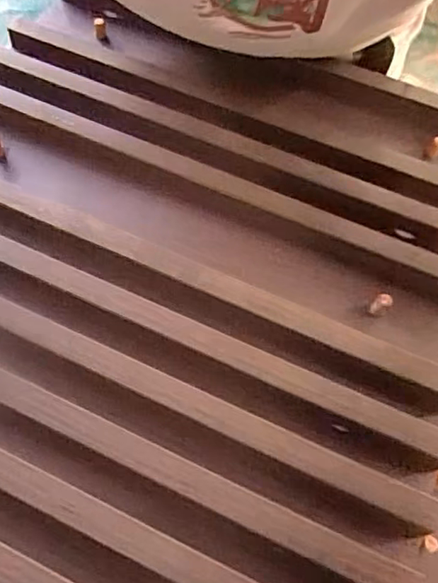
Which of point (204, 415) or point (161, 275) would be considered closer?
point (204, 415)

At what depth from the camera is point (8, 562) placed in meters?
0.28

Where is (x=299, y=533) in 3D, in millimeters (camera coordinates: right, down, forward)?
(44, 132, 305)

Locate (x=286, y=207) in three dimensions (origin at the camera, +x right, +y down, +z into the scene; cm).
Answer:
(5.0, -6.2, 42.3)

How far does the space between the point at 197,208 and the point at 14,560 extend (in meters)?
0.26

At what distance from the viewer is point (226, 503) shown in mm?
309

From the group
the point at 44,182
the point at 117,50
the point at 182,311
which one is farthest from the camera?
the point at 117,50

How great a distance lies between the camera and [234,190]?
16.83 inches

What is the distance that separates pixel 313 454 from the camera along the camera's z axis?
327 mm

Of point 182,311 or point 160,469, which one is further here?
point 182,311

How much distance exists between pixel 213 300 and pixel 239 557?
6.14 inches

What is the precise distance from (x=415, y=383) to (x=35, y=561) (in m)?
0.25

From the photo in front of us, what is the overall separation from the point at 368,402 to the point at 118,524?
164 mm

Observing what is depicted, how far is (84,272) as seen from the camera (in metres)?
0.38

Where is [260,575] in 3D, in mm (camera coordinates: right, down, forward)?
(22, 150, 293)

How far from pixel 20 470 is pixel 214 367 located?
13.0cm

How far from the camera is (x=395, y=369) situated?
365mm

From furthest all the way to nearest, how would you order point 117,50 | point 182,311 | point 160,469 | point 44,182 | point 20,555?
point 117,50 > point 44,182 > point 182,311 > point 160,469 > point 20,555

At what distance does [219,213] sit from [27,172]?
0.502 ft

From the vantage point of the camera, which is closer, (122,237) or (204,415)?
(204,415)

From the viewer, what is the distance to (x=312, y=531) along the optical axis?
1.002 feet

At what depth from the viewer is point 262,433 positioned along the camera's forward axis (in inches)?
12.97

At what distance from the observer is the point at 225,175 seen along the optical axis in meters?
0.43
